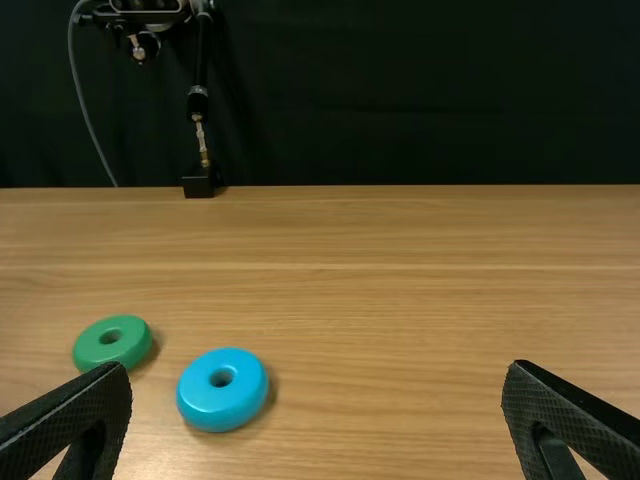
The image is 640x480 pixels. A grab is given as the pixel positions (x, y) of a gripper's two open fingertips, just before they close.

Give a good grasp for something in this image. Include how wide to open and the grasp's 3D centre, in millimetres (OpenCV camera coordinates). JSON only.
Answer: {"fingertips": [[61, 374], [163, 329]], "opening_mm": 80, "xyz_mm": [-162, 90, 316]}

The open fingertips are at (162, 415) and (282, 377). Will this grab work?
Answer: Yes

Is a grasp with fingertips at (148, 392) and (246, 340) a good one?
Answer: No

